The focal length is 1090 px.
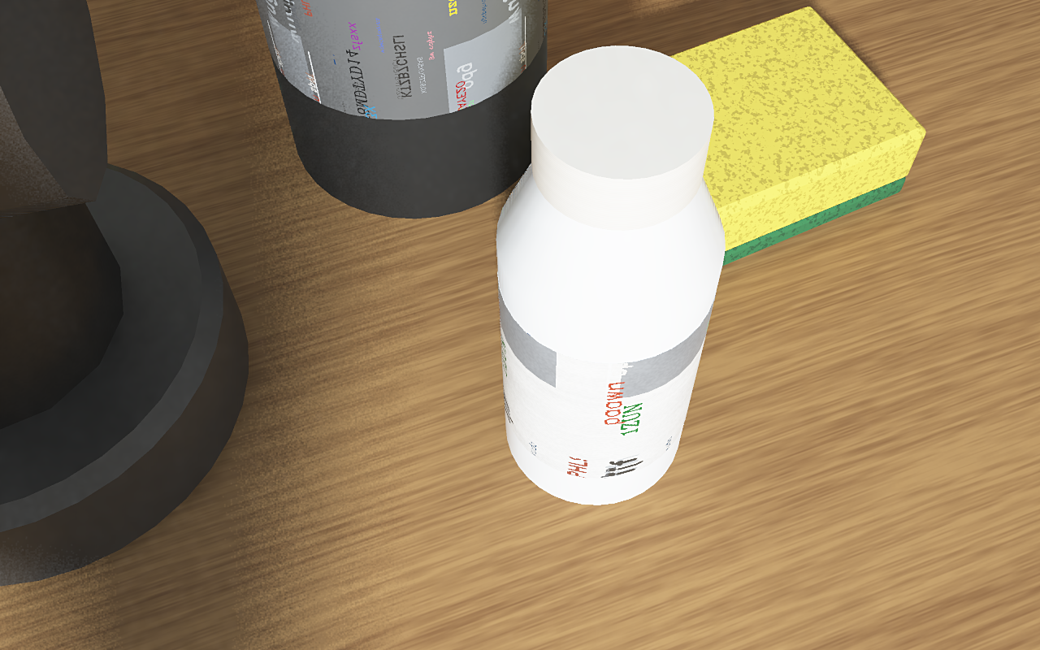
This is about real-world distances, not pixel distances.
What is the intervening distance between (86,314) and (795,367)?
0.561 feet

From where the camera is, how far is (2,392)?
22.5 centimetres

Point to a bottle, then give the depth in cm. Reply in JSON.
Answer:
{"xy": [607, 273], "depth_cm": 18.8}

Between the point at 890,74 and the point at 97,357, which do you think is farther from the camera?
the point at 890,74

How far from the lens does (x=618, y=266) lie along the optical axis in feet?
0.615

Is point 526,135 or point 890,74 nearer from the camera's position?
point 526,135

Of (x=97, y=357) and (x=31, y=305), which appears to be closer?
(x=31, y=305)

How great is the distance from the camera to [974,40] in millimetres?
344

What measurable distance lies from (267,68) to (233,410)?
0.127 m

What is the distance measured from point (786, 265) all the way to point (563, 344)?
0.382 feet

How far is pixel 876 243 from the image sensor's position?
30.1 centimetres

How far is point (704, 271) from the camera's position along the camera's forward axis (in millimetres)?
197

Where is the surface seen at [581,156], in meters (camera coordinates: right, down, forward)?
(0.010, -0.027, 0.173)

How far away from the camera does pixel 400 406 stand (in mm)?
275

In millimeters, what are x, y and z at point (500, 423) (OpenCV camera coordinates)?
(-5, 25, 272)

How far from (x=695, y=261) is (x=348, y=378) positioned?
0.384ft

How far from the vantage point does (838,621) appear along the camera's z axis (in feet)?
0.801

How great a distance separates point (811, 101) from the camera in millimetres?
295
